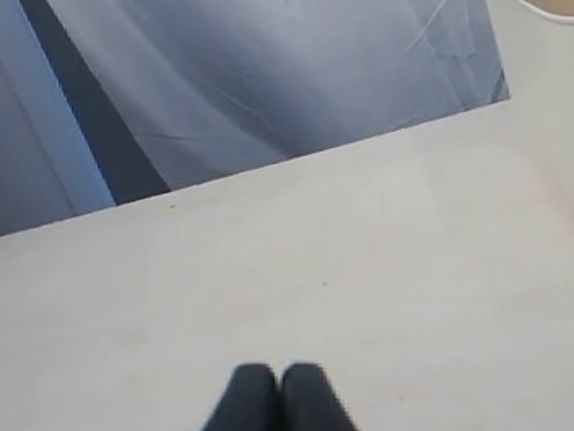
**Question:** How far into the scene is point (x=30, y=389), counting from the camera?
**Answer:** about 508 mm

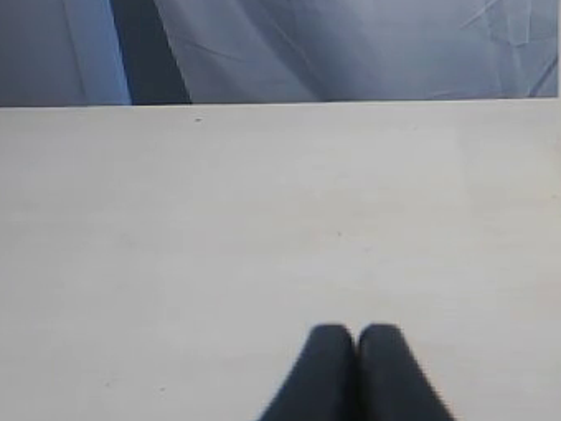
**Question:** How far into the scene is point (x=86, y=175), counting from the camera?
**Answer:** about 616 mm

